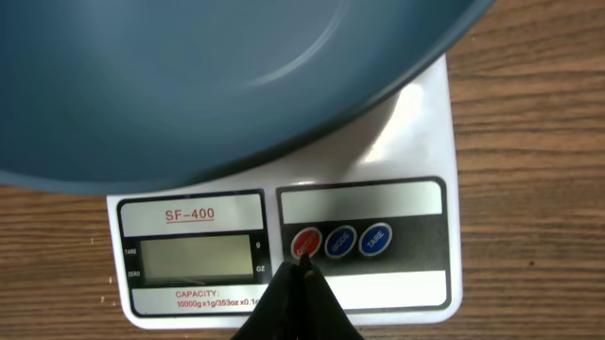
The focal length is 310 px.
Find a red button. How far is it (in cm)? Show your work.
Location: (307, 239)
Opposite edges: (293, 256), (318, 230)
Apparent size = sqrt((318 - 293)^2 + (256 - 230)^2) = 36 px
Real size ≈ 1.5 cm
Depth = focal length * real size / apparent size = 310 * 1.5 / 36 = 12.9 cm
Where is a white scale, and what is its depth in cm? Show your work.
Location: (350, 202)
Opposite edges: (110, 223), (457, 187)
Apparent size = sqrt((457 - 110)^2 + (223 - 187)^2) = 349 px
Real size ≈ 15.0 cm
Depth = focal length * real size / apparent size = 310 * 15.0 / 349 = 13.3 cm
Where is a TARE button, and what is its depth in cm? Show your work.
Location: (374, 240)
Opposite edges: (362, 253), (389, 225)
Apparent size = sqrt((389 - 362)^2 + (253 - 225)^2) = 39 px
Real size ≈ 1.6 cm
Depth = focal length * real size / apparent size = 310 * 1.6 / 39 = 12.7 cm
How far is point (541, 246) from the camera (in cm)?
13.6
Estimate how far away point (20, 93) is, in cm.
8.1
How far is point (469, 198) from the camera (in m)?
0.140
